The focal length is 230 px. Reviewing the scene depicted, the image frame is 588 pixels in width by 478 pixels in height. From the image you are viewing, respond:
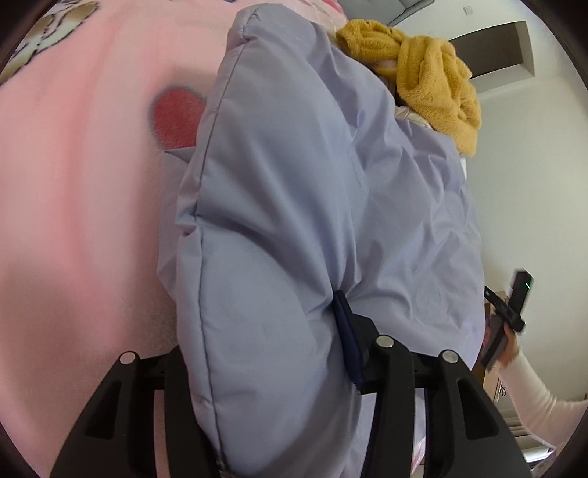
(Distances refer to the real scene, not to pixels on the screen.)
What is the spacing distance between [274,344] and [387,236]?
93mm

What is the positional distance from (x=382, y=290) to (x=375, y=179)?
0.233 ft

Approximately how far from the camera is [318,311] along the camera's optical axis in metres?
0.10

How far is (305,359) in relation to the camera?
8.0cm

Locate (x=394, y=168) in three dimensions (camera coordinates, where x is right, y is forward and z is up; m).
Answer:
(0.073, 0.143, 0.057)

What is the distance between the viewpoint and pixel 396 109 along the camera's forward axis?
351mm

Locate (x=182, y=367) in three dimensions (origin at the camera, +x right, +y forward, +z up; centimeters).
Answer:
(-3.8, 6.3, -4.1)

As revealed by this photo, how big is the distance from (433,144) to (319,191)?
0.495ft

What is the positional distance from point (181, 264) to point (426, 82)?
468 millimetres

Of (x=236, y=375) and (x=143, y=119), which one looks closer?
(x=236, y=375)

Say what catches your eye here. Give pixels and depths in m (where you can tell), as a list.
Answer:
- pink blanket (74, 205)
- large lilac padded garment (294, 205): 0.087 m

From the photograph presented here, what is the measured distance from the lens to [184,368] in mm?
64

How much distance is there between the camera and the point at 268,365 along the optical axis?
0.230 ft

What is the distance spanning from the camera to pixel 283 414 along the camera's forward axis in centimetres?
6.7

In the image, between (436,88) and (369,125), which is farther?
(436,88)

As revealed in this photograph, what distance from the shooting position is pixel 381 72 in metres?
0.35

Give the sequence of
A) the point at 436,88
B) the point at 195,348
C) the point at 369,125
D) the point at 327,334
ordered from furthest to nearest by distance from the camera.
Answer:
the point at 436,88 > the point at 369,125 > the point at 327,334 > the point at 195,348

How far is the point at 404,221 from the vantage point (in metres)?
0.13
